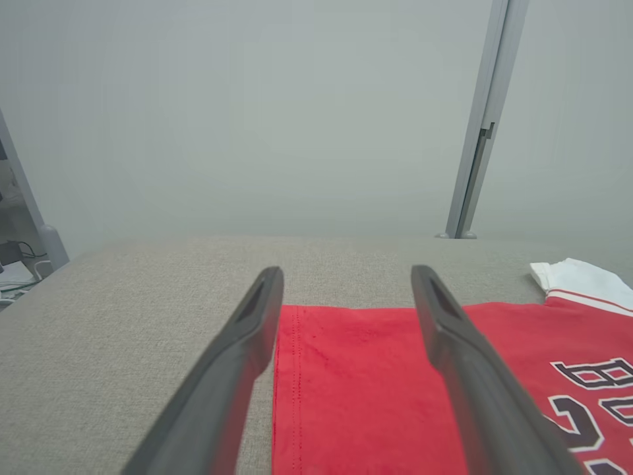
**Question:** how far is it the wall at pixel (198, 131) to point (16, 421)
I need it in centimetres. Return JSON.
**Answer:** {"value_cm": 58.4}

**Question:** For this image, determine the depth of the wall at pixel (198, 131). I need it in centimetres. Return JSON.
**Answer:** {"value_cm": 70.2}

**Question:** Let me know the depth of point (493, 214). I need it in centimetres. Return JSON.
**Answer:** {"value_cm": 75.3}

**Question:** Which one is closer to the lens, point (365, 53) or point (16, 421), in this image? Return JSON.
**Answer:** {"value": "point (16, 421)"}

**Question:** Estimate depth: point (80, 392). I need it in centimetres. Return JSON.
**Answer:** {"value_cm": 25.0}

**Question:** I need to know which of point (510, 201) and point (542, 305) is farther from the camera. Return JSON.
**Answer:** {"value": "point (510, 201)"}

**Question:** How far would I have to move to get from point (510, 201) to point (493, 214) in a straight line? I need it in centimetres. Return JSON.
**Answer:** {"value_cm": 4.9}

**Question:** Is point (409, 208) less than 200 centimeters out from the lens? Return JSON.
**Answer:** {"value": true}

